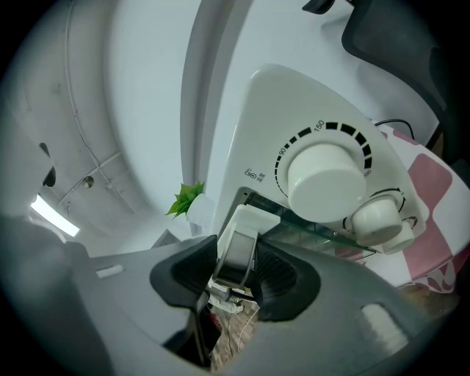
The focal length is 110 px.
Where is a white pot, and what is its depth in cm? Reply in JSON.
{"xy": [200, 214], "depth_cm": 31.0}
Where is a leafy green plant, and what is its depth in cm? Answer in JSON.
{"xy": [188, 192], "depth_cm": 31.9}
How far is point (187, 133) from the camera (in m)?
0.654
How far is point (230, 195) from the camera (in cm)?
8.4
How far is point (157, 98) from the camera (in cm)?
48.3
